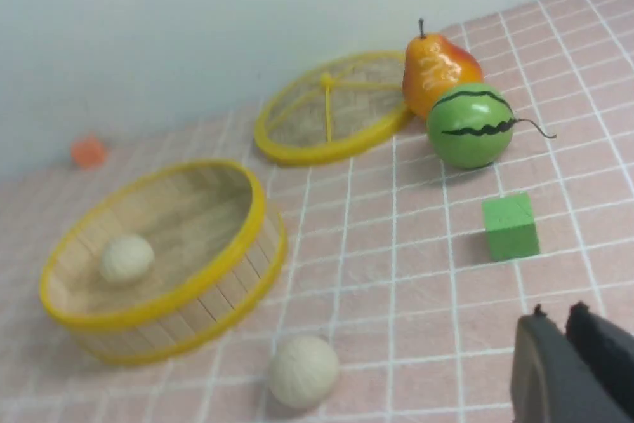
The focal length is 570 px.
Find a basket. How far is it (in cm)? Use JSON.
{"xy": [194, 206], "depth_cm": 61.8}
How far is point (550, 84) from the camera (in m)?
0.58
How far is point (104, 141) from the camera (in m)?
0.88
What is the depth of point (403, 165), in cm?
57.7
